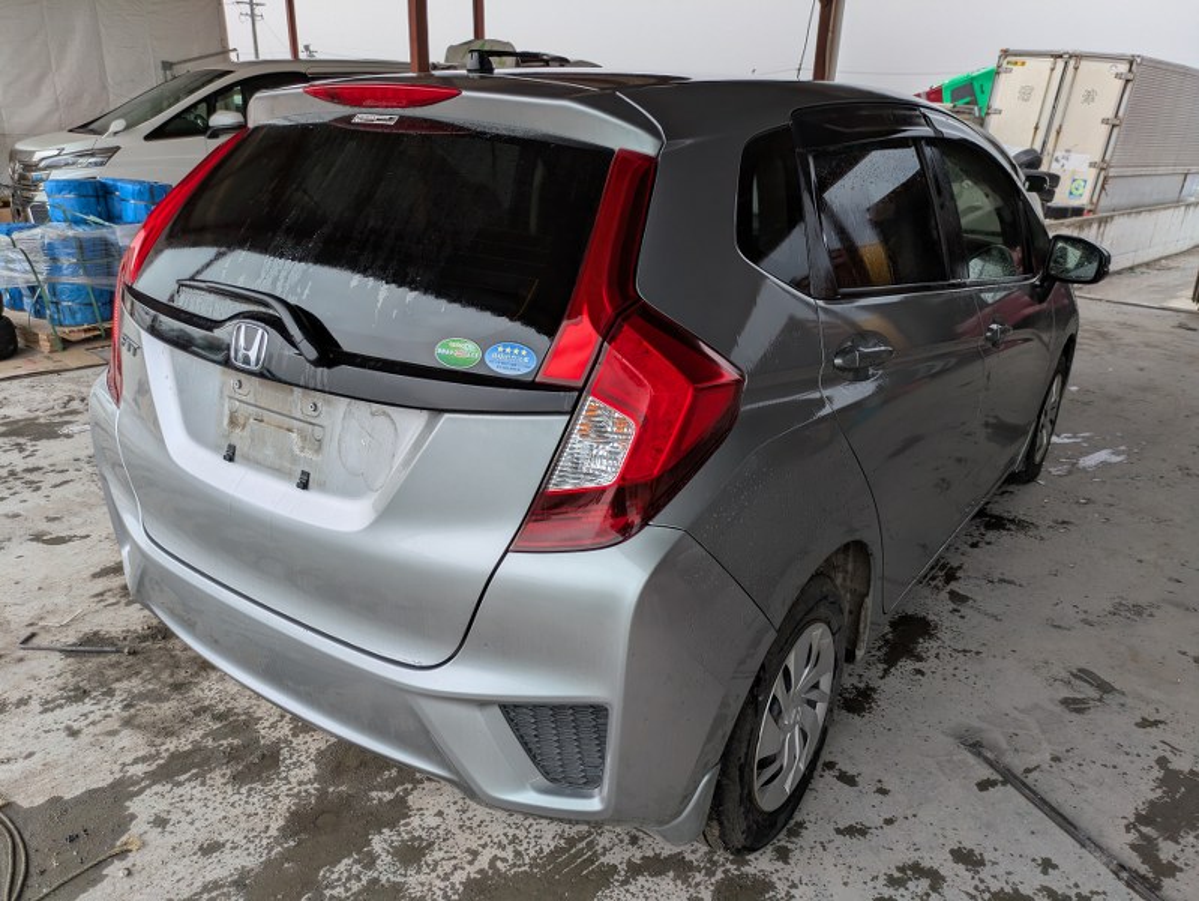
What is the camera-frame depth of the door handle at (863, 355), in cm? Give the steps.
Edges: (831, 365), (894, 349)
Real size across the line of sight: about 11.2 cm
Size in the image = sqrt((894 - 831)^2 + (365 - 349)^2) = 65 px
Focal length: about 870 px
Distance = focal length * real size / size in the image = 870 * 11.2 / 65 = 149.9 cm
